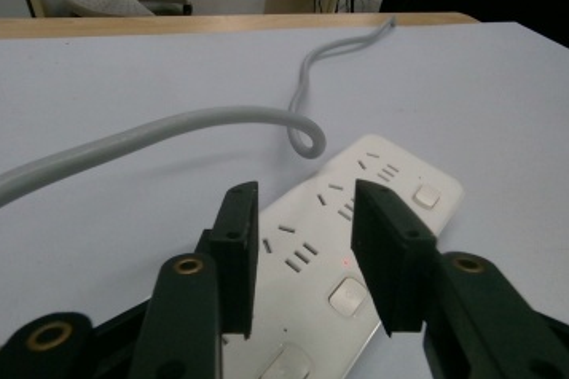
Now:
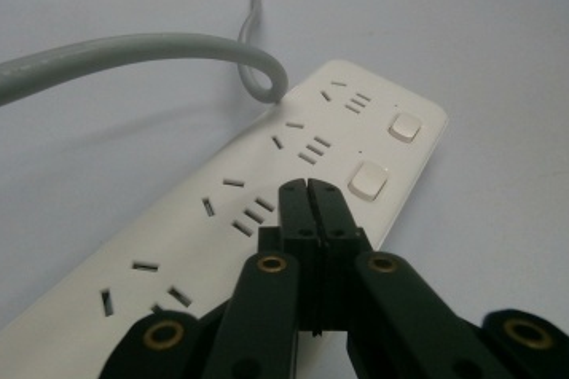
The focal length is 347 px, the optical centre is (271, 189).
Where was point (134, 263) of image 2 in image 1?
hidden
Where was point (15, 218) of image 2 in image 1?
[106, 238]
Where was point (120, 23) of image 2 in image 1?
[192, 85]
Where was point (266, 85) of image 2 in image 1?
[309, 144]
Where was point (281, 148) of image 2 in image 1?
[324, 205]
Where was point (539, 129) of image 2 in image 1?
[548, 208]
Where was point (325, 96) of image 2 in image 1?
[361, 164]
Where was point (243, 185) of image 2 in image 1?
[294, 232]
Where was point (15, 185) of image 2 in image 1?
[107, 211]
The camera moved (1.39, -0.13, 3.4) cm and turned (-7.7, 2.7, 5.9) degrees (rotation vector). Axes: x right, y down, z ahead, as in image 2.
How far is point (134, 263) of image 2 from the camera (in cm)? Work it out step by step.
Match in image 1: hidden, so can't triangulate
Estimated depth ≈ 10.4 cm
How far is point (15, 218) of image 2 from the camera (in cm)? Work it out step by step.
Match in image 1: (106, 238)
Lens distortion: small
With the camera's turn undone = (106, 238) rotated by (7.7, -2.7, -5.9) degrees = (91, 209)
Parallax in x = 91 − 15 = 76 px
Pixels from centre = 91 − 271 = -180 px
Depth = (focal length × move right − pixels from centre × move ahead) ÷ parallax = (347 × 1.39 − (-180) × 3.4) ÷ 76 = (482.33 − (-612)) ÷ 76 = 1094.33 ÷ 76 = 14.4 cm
